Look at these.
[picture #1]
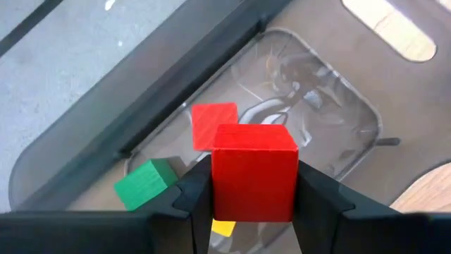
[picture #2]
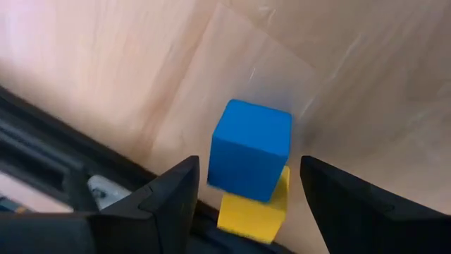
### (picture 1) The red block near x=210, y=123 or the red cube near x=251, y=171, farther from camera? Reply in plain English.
The farther one is the red block.

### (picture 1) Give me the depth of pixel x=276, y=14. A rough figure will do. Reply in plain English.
Roughly 18 centimeters.

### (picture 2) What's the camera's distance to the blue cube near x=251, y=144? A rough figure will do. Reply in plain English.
It's 8 centimeters away.

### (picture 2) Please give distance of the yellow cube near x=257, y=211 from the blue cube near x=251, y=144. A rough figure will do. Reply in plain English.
roughly 3 centimeters

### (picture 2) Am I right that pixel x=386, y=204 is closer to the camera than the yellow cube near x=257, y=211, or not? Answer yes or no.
yes

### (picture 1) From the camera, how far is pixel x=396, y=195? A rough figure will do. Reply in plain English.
It's roughly 16 centimeters from the lens.

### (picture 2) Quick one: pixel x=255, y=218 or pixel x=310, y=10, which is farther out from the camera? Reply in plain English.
The farther one is pixel x=255, y=218.

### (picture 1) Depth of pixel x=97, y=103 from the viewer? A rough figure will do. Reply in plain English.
It's 16 centimeters away.

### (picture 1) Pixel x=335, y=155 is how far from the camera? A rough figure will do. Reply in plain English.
Somewhere near 17 centimeters.

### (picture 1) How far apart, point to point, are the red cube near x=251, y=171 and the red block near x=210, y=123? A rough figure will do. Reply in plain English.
Roughly 7 centimeters in a straight line.

